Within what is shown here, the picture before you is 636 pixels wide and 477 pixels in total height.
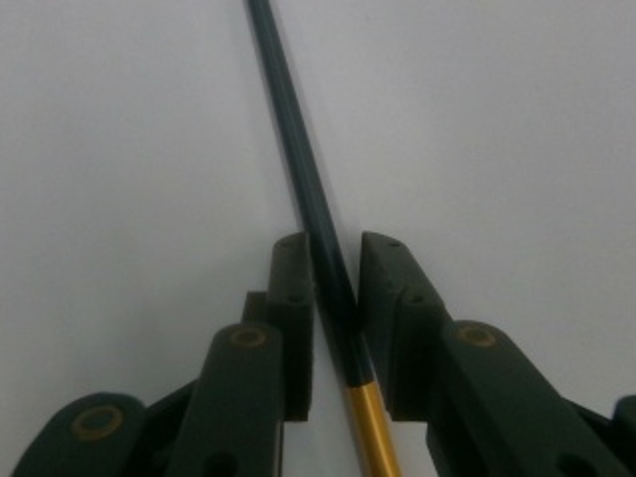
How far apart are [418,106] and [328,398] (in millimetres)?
77

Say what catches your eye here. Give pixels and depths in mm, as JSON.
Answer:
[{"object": "dark handle", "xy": [293, 110], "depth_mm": 110}, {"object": "gold ferrule", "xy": [370, 426], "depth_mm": 96}]

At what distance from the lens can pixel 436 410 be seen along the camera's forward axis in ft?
0.23

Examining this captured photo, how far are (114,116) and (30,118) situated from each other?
0.02 m

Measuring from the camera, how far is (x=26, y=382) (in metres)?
0.11

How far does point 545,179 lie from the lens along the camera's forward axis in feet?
0.39

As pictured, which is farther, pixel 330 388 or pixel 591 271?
pixel 591 271

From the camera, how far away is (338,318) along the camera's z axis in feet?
0.31

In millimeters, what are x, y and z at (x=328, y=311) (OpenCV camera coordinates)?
(2, 16, 94)

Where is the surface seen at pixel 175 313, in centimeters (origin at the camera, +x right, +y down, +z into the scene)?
(-3.7, 1.9, 11.0)

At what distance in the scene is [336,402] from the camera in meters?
0.10

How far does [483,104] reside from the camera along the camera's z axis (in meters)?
0.12

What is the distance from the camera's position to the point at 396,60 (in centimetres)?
11.5

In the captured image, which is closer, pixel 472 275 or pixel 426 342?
pixel 426 342

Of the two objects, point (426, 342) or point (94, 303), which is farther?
point (94, 303)

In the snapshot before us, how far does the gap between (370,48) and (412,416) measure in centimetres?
8.9

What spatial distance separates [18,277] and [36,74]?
2.06 inches

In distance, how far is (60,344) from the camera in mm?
107
